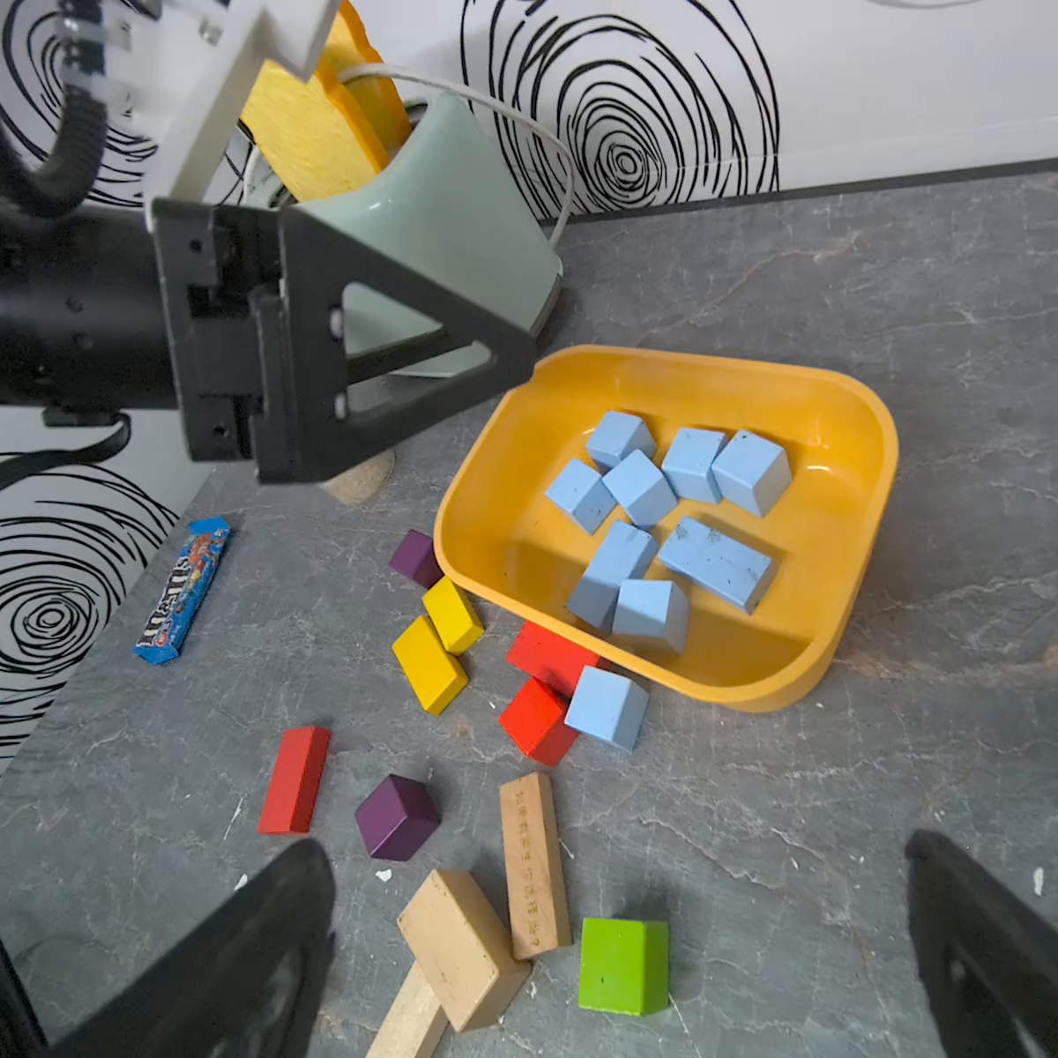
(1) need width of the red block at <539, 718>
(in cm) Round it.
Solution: about 4cm
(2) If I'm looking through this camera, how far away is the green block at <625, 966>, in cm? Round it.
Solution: about 24cm
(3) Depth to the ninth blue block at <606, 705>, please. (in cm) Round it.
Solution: about 30cm
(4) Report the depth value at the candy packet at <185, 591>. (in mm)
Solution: about 544mm
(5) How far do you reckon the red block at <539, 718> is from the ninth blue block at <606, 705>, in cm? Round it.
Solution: about 4cm
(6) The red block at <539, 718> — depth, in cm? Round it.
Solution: about 31cm
